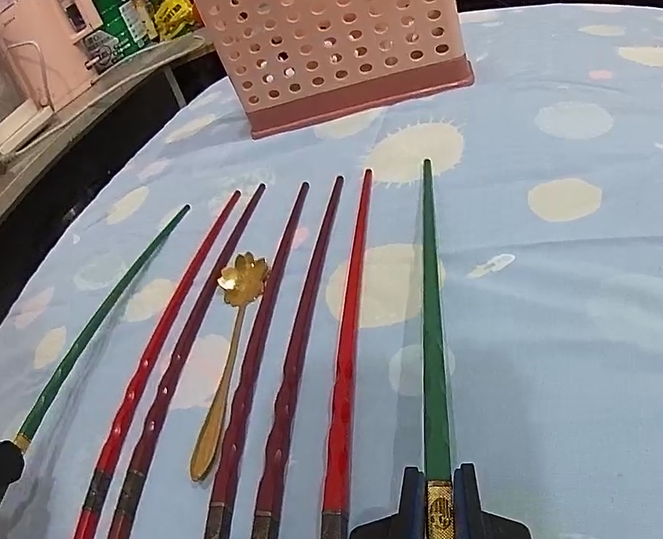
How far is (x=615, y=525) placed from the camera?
0.104 meters

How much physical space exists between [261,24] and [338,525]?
336 mm

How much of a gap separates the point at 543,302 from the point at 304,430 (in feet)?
0.332

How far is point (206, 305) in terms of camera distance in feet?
0.823

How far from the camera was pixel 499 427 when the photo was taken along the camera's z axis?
0.142 meters

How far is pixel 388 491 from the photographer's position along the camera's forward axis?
142 millimetres

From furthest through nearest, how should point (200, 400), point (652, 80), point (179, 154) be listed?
point (179, 154) > point (652, 80) > point (200, 400)

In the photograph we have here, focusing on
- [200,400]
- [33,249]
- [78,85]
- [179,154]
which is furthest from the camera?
[78,85]

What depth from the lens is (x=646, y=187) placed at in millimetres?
198

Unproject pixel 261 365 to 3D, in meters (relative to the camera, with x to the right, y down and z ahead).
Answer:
(-0.030, 0.039, 0.204)

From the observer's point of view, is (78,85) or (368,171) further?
(78,85)

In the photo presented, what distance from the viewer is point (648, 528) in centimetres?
9.9

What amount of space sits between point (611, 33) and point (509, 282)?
360mm

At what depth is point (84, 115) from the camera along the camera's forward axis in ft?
1.846

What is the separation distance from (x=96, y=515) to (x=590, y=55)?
0.450m

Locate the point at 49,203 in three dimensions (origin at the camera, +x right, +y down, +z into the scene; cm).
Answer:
(-46.0, -12.6, 69.5)

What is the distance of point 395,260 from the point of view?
0.221m

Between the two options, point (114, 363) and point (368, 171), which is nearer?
point (114, 363)

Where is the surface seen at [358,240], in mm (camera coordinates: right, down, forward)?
(13, -14, 239)

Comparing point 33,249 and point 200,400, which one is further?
point 33,249

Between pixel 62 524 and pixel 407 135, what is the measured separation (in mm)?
292

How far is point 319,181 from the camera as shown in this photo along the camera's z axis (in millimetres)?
302

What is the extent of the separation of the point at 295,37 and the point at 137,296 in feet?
0.693
